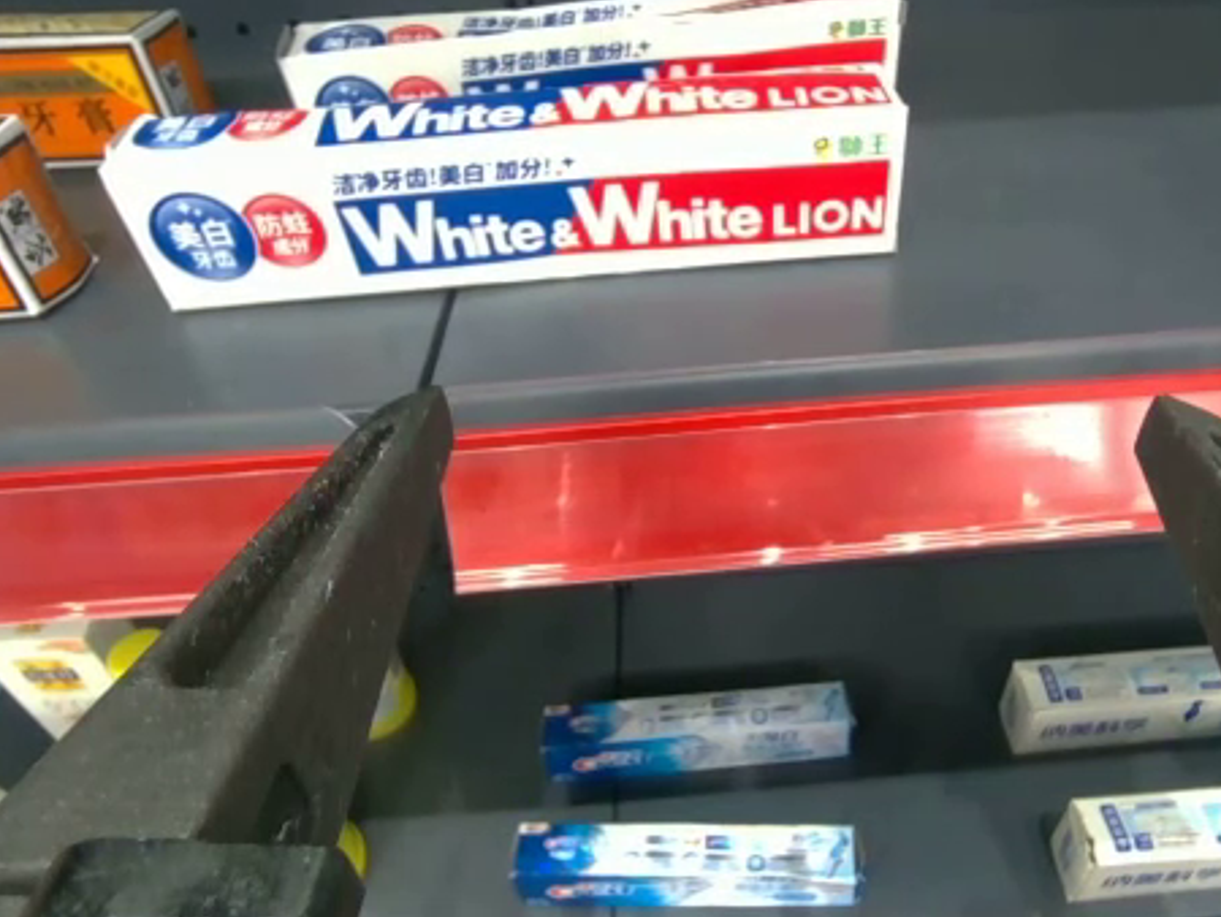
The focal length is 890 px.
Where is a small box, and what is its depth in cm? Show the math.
Pixel: (625, 866)
Opposite edges: (514, 864), (858, 868)
Size in pixels = √((858 - 514)² + (868 - 864)²) = 344 px
Real size ≈ 20.5 cm
Depth = focal length · real size / size in pixels = 890 · 20.5 / 344 = 53.0 cm
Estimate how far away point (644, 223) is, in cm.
25.0
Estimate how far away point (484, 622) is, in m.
0.696
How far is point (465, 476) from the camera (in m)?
0.216
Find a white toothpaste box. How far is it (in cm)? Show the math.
Pixel: (812, 23)
Opposite edges: (280, 53), (900, 23)
Size in pixels = √((900 - 280)² + (53 - 23)²) = 621 px
Real size ≈ 21.3 cm
Depth = focal length · real size / size in pixels = 890 · 21.3 / 621 = 30.5 cm
